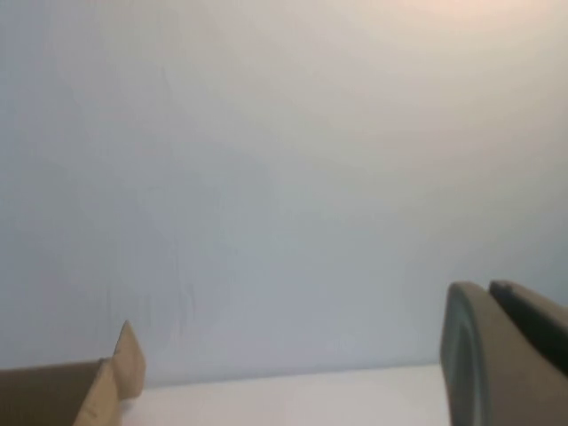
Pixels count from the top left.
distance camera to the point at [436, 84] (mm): 733
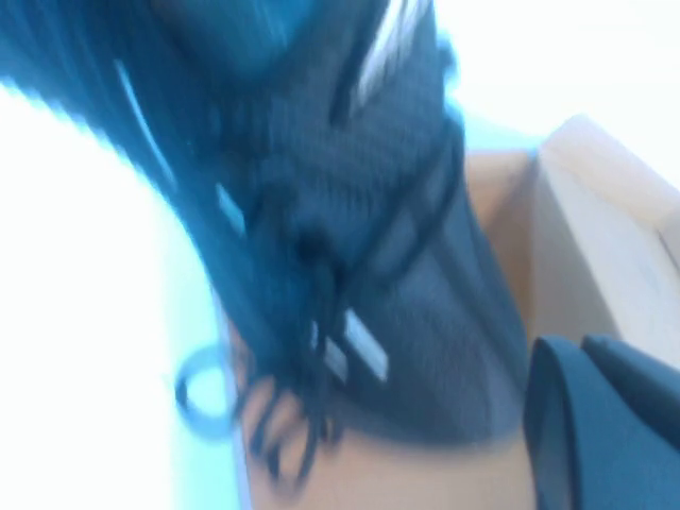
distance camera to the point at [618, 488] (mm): 72
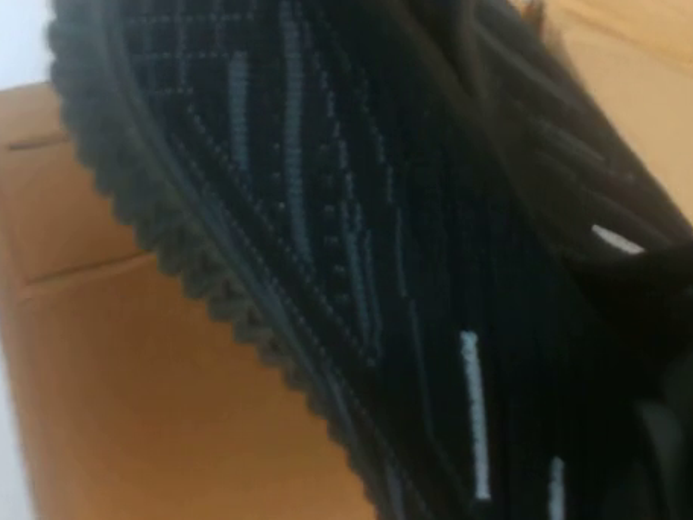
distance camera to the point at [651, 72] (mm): 410
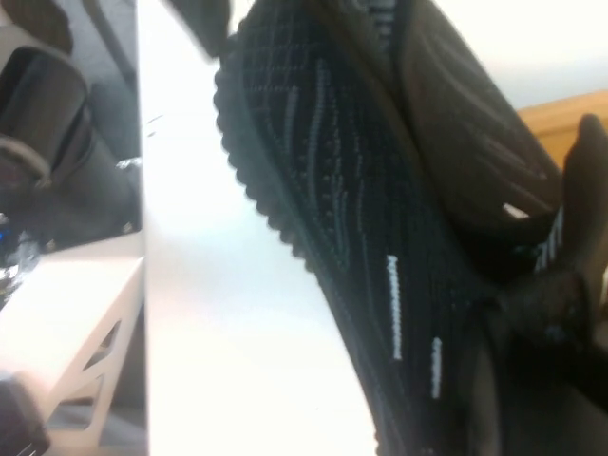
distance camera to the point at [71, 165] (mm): 432
